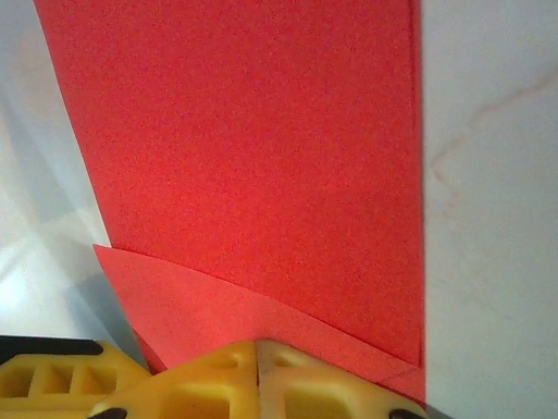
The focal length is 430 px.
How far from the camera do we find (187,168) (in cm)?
9.1

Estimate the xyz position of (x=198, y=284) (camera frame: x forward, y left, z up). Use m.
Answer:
(0.104, 0.020, -0.018)

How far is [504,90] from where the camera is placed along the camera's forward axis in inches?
1.77

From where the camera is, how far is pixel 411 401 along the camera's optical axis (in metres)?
0.068

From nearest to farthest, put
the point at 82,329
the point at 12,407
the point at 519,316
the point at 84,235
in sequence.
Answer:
the point at 519,316 < the point at 12,407 < the point at 84,235 < the point at 82,329

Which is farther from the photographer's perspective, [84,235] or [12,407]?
[84,235]

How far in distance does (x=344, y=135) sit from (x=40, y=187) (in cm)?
15.6

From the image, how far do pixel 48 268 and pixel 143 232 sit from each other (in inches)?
4.97

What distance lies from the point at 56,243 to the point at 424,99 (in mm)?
180

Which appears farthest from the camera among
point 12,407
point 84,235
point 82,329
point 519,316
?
point 82,329

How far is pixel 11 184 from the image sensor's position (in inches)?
8.14

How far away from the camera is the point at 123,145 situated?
10.7cm

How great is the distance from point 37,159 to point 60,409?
94 millimetres

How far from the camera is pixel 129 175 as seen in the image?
111 mm

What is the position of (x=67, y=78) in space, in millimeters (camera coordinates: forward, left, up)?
(116, 59, 37)

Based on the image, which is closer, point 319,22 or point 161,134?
point 319,22

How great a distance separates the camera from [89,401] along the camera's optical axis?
0.405 feet

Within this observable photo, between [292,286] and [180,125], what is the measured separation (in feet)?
0.130

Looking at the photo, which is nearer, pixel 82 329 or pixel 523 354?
pixel 523 354

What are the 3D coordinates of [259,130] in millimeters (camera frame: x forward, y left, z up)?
(72, 3, 13)

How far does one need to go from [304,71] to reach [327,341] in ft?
0.154

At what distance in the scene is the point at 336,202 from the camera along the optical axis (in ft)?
0.215

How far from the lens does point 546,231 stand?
4.7 centimetres
